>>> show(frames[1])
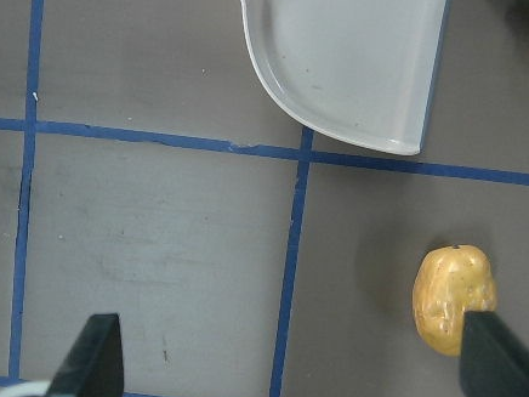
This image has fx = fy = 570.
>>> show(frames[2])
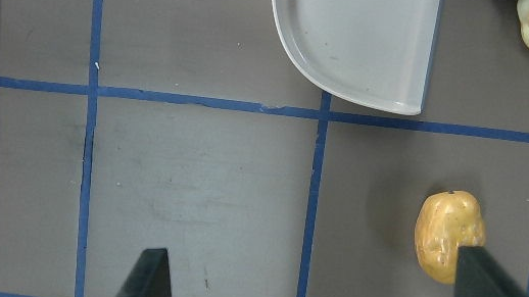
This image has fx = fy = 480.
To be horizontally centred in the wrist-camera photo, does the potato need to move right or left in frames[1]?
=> left
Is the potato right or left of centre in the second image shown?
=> right
